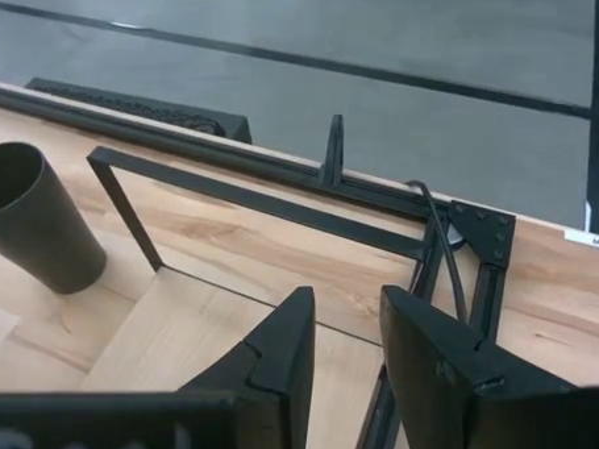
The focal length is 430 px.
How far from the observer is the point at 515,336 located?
1.152ft

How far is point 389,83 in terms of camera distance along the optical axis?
192.1 cm

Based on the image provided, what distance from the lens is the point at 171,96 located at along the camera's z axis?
1977mm

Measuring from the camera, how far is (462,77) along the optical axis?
1920mm

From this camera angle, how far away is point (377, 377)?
0.983ft

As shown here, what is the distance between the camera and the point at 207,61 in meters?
2.12

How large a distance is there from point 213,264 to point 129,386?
0.459ft

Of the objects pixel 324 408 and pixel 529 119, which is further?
pixel 529 119

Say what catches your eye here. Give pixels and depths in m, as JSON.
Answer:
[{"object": "black cup", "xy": [21, 215], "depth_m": 0.310}]

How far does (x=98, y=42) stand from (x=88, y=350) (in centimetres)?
238.3

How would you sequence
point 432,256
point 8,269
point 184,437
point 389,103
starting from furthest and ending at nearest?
point 389,103 > point 8,269 > point 432,256 > point 184,437

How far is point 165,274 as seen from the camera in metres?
0.36

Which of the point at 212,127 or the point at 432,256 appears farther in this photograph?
the point at 212,127

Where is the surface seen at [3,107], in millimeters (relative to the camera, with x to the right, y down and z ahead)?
(-400, -158, 576)

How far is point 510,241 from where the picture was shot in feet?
1.26

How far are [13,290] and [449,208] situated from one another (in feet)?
1.41

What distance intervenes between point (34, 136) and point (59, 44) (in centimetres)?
219.0

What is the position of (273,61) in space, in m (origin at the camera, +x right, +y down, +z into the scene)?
(-0.128, -0.797, 2.084)
